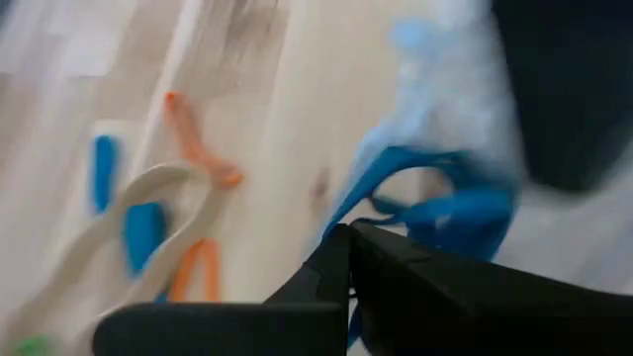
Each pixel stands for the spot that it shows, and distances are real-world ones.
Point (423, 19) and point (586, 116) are 155 millimeters apart.
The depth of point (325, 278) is 66 millimeters.
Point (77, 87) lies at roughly 239 millimeters from the camera.
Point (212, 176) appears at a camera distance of 189 millimeters.
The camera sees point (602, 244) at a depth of 134 millimeters.
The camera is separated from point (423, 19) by 184 millimeters.
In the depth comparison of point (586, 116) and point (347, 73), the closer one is point (586, 116).
